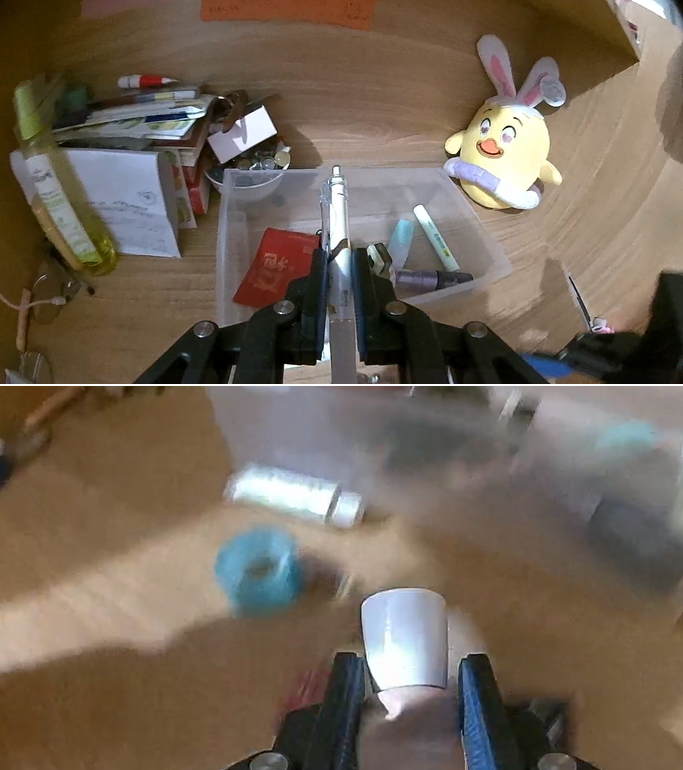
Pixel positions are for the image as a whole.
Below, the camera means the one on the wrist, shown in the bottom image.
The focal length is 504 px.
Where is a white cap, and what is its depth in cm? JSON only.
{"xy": [406, 650], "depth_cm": 11.4}
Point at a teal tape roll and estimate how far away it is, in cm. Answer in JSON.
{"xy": [255, 577], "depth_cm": 21.3}
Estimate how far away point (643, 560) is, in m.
0.180
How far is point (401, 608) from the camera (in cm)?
12.0
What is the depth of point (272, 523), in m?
0.259
